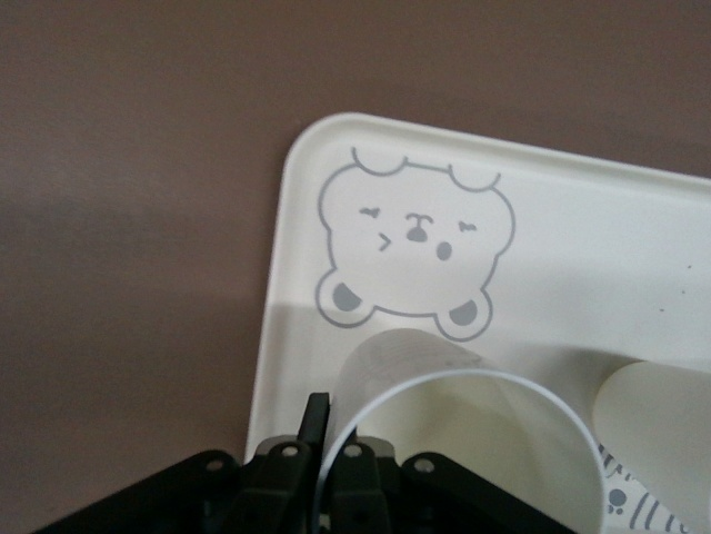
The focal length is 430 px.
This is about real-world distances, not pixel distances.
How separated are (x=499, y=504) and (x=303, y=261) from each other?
0.145 meters

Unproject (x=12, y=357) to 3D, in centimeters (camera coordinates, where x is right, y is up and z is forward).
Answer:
(-16.8, -4.2, 20.8)

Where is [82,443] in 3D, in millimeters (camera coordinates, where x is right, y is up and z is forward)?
(-138, -86, 214)

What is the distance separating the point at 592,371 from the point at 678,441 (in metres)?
0.060

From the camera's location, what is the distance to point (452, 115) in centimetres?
22.2

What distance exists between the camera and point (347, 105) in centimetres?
21.7

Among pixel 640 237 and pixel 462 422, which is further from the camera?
pixel 640 237

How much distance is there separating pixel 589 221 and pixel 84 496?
0.298 metres

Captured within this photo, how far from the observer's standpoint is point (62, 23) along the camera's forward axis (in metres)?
0.200

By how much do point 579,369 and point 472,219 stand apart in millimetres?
103

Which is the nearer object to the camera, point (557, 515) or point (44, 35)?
point (557, 515)

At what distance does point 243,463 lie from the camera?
22.2 centimetres

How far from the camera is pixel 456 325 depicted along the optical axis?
0.227m

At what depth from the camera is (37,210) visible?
204mm

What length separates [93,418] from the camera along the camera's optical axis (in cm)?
21.3

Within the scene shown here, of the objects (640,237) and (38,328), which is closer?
(38,328)

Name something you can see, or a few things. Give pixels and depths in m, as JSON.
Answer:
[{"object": "free cup", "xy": [656, 423], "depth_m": 0.193}]

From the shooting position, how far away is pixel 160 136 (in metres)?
0.208
